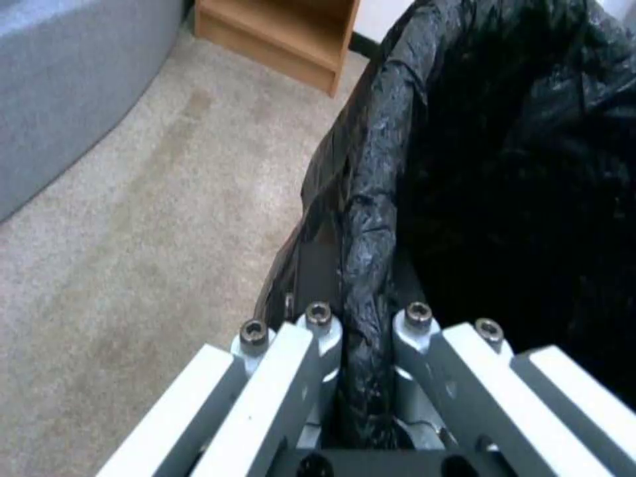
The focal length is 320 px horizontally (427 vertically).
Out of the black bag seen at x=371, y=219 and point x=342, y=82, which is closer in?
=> the black bag seen at x=371, y=219
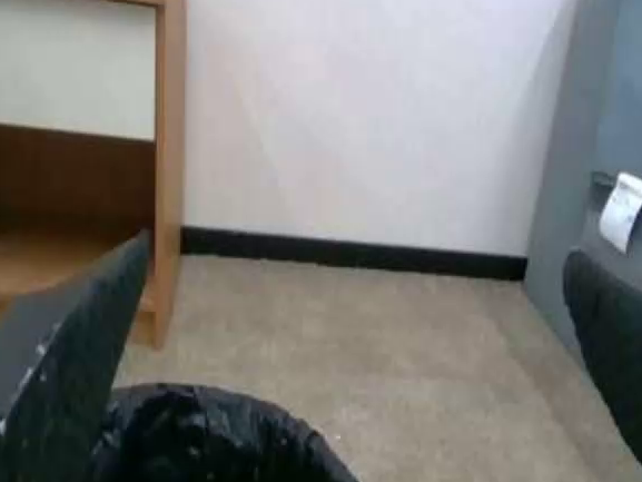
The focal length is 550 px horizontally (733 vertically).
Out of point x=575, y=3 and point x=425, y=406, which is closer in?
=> point x=425, y=406
